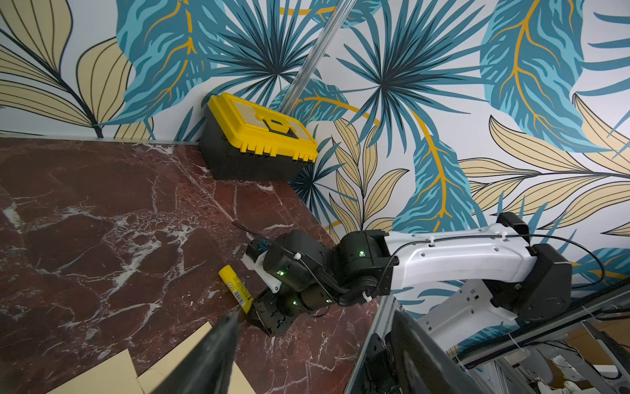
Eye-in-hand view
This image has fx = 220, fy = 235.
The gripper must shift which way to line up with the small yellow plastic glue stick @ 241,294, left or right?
left
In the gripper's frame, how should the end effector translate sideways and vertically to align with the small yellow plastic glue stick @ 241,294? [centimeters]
left 14.3 and down 27.0
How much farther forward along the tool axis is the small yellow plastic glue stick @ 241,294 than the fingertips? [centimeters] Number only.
24.4
